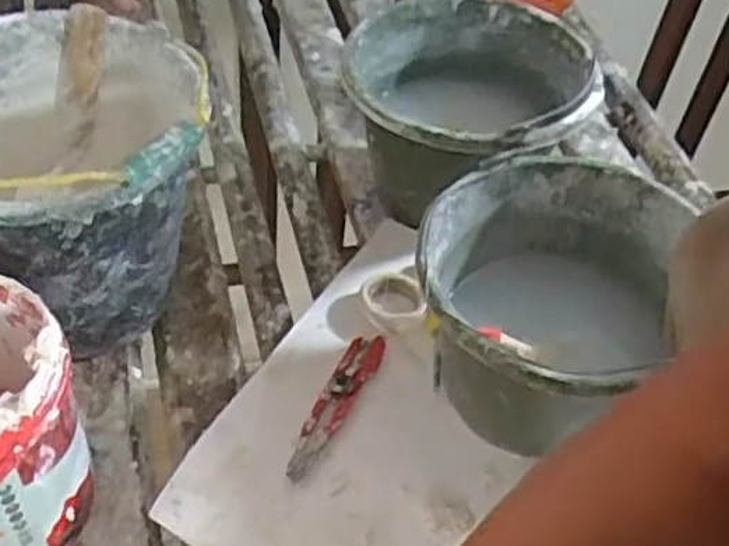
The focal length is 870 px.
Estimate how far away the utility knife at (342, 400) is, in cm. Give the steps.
Opposite edges: (378, 334), (288, 479)
Actual span across the view ≈ 15.7 cm
Span in pixels = √((378 - 288)² + (479 - 334)²) = 171 px
Distance from the camera = focal length × actual span / span in pixels = 870 × 15.7 / 171 = 79.9 cm
